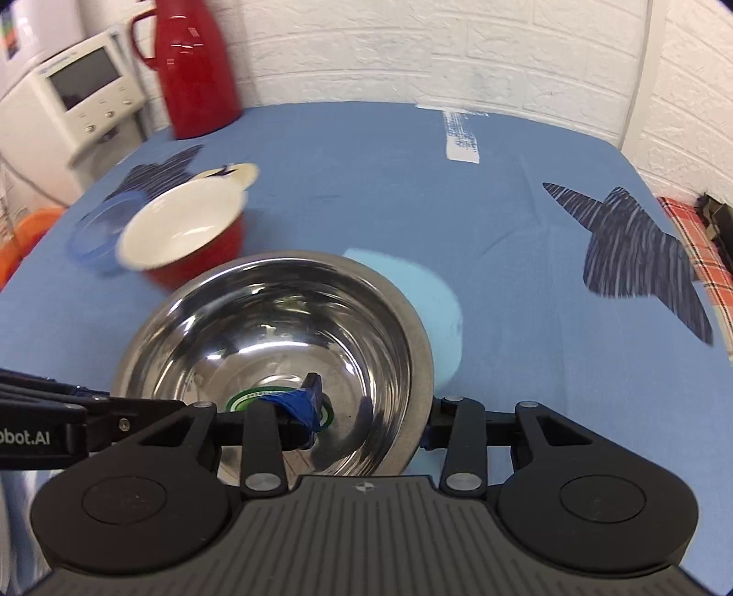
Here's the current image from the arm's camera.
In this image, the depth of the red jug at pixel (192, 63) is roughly 0.403 m.
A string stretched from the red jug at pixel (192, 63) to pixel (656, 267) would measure 0.682 m.
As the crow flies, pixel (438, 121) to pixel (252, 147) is 0.267 m.
